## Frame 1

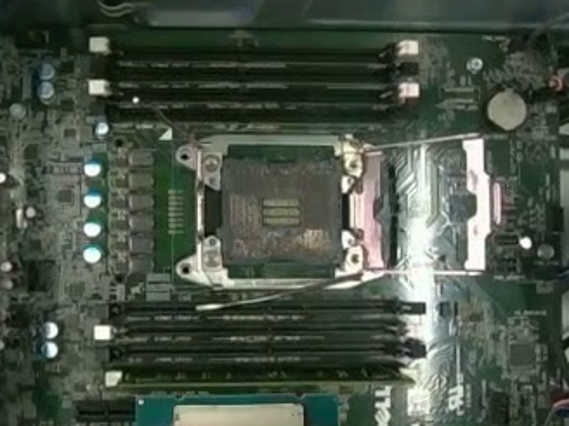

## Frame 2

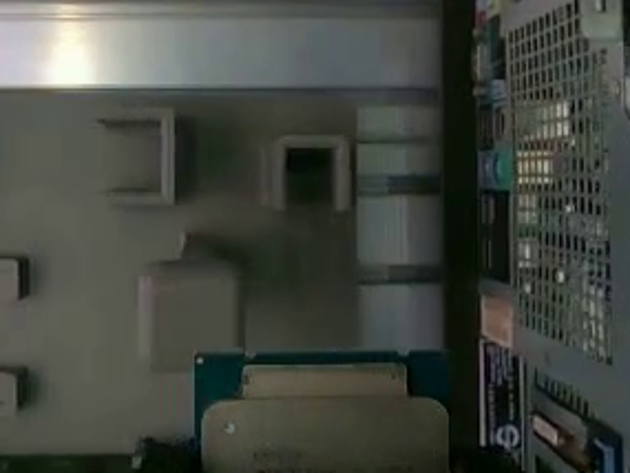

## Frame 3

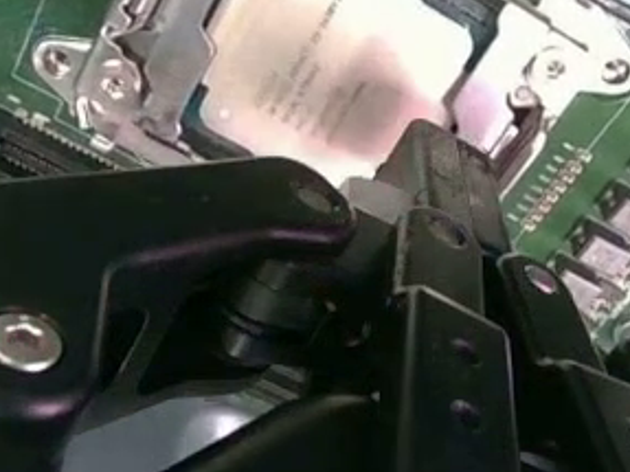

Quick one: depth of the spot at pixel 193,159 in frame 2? Its depth is about 377 millimetres.
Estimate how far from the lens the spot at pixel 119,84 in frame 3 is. Roughly 173 millimetres from the viewpoint.
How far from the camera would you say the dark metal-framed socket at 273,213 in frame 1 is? 339 millimetres or so.
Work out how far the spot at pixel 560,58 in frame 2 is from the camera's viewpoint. I'd say 286 millimetres.
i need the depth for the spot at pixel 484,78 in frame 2 Around 362 millimetres.
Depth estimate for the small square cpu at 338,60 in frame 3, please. The depth is 163 millimetres.
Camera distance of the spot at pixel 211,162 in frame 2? The depth is 378 millimetres.
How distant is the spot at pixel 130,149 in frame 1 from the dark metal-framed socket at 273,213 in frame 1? Approximately 76 millimetres.
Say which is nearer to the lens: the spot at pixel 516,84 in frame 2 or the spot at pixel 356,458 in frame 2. Going with the spot at pixel 356,458 in frame 2.
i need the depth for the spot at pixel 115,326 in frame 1 The spot at pixel 115,326 in frame 1 sits about 318 millimetres away.
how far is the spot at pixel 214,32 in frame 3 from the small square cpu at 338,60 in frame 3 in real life My estimate is 24 millimetres.
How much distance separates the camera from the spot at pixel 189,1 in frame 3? It's about 161 millimetres away.
